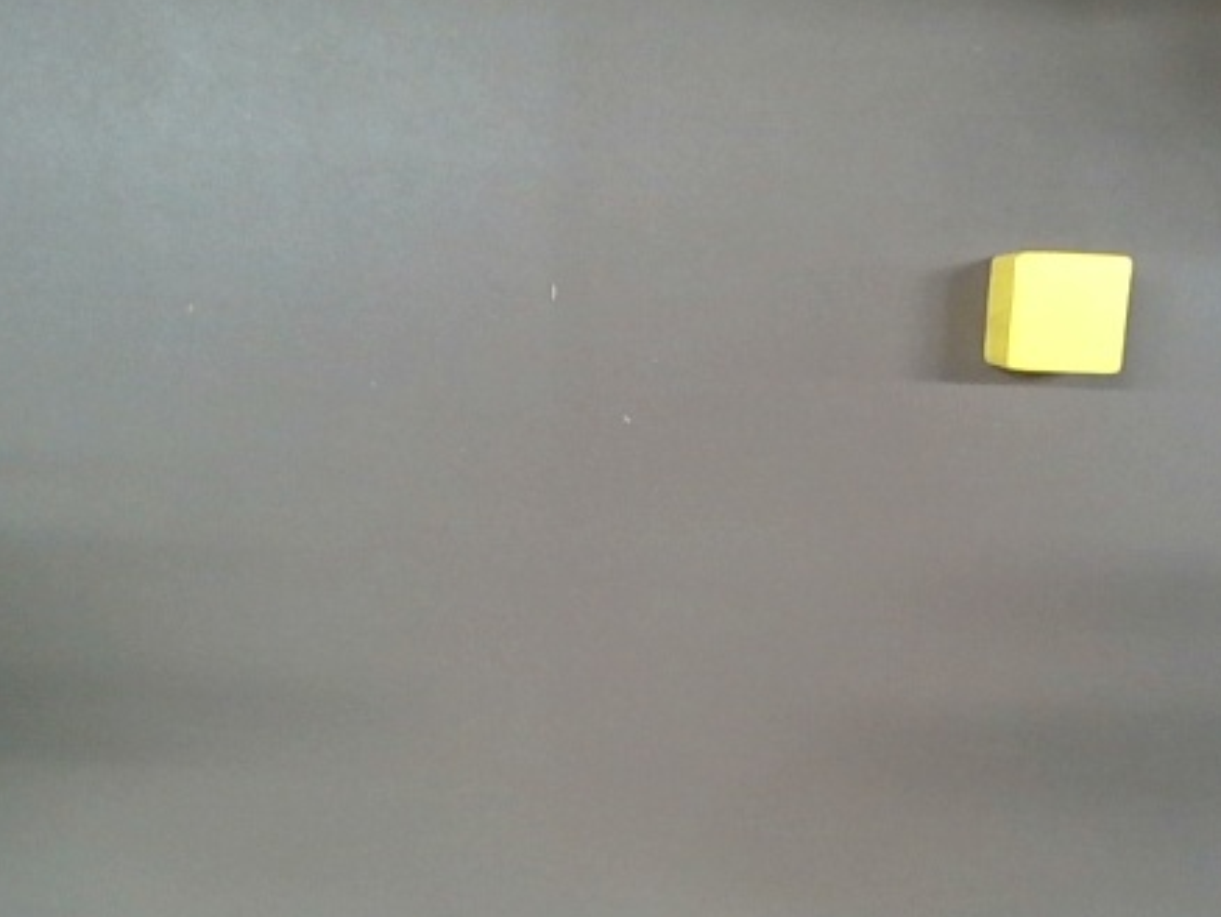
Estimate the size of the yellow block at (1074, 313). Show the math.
Actual size ≈ 5.9 cm
Edge pixels: (986, 309), (1126, 316)
Apparent size = √((1126 − 986)² + (316 − 309)²) = 140 px
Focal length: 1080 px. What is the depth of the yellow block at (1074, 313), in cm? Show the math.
Distance from the camera = focal length × actual size ÷ apparent size = 1080 × 5.9 ÷ 140 = 45.5 cm
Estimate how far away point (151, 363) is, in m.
0.52
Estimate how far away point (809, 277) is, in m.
0.50
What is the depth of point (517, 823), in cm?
57.5
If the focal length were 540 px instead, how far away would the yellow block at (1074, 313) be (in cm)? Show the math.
Distance from the camera = focal length × actual size ÷ apparent size = 540 × 5.9 ÷ 140 = 22.8 cm
